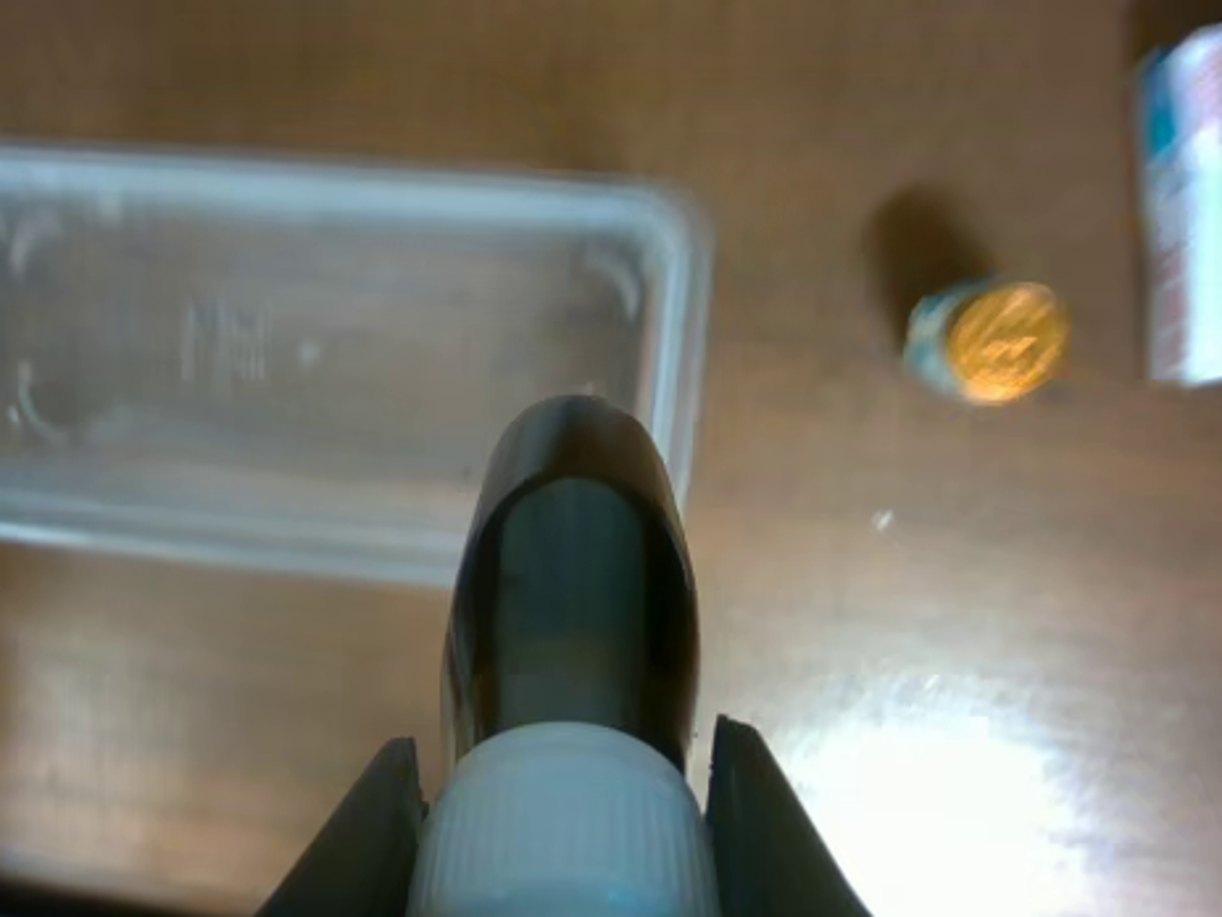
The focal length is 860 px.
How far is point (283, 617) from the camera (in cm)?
41.1
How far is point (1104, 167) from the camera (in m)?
0.332
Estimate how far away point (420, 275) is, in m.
0.370
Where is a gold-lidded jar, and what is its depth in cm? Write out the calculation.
Position in the image: (988, 330)
Endpoints: (987, 283), (987, 404)
Apparent span = 404 - 283 = 121 px
Physical span ~ 4.3 cm
Distance = focal length * physical span / apparent span = 860 * 4.3 / 121 = 30.6 cm
